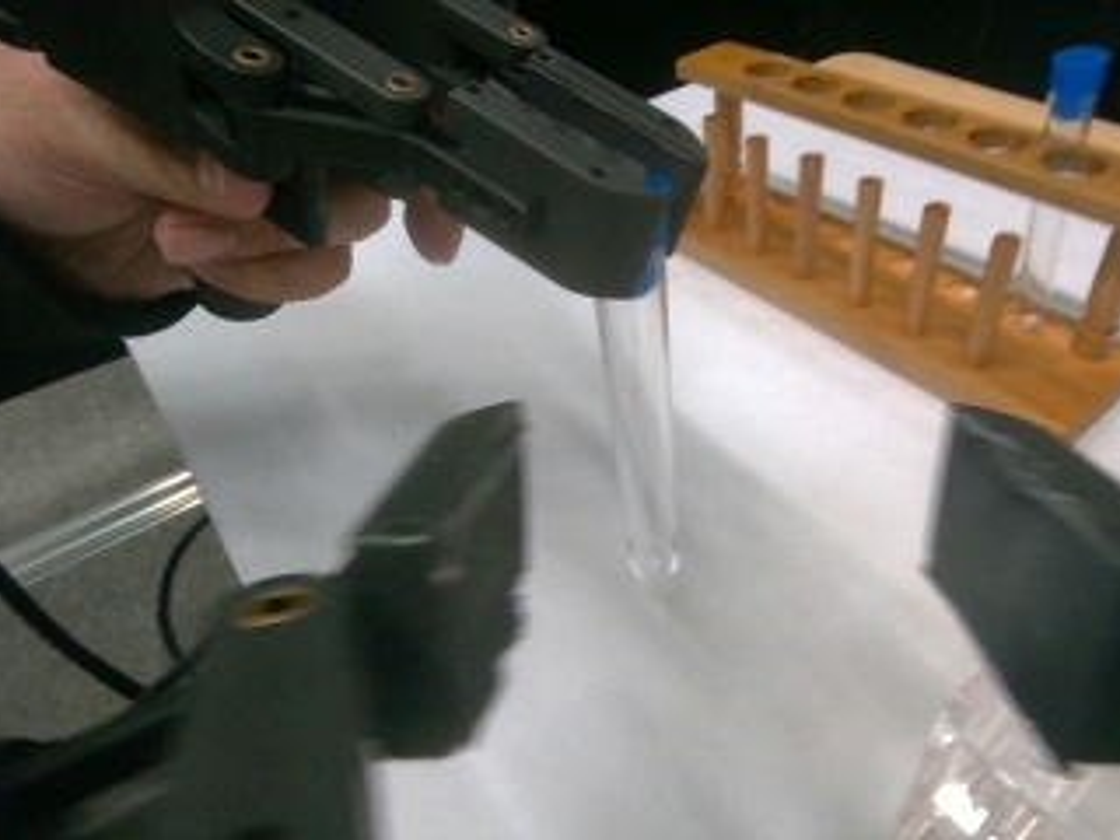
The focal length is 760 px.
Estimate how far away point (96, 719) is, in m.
0.935
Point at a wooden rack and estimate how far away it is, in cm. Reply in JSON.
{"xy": [939, 323], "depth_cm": 32.4}
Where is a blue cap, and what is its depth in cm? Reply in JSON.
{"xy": [1076, 64], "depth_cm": 24.8}
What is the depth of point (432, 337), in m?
0.367
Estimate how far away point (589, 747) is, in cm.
21.6
